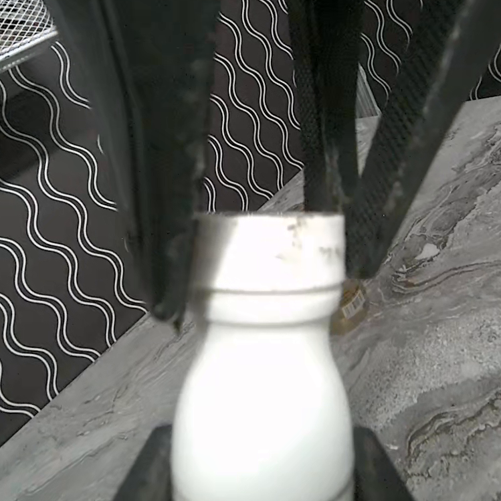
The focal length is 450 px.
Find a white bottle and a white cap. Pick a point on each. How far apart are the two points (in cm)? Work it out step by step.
White bottle: pixel (263, 458), depth ≈ 7.1 cm
White cap: pixel (259, 252), depth ≈ 7.1 cm
Difference in the image plane ≈ 3.0 cm
Depth difference = 7.1 - 7.1 = 0.0 cm
Distance = sqrt(difference in the image plane^2 + depth difference^2) = sqrt(3.0^2 + 0.0^2) = 3.0 cm
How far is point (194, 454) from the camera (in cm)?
7.5
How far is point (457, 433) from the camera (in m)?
0.252
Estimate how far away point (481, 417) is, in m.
0.253
